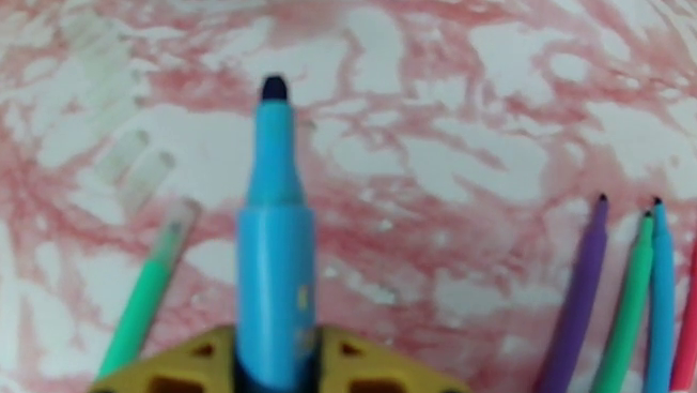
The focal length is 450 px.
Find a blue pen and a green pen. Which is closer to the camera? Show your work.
Blue pen: at (276, 318), depth ≈ 7.1 cm
Green pen: at (615, 363), depth ≈ 14.2 cm
Comparison: 7.1 < 14.2
Answer: blue pen
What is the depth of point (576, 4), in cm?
27.9
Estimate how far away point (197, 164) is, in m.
0.259
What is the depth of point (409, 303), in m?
0.196
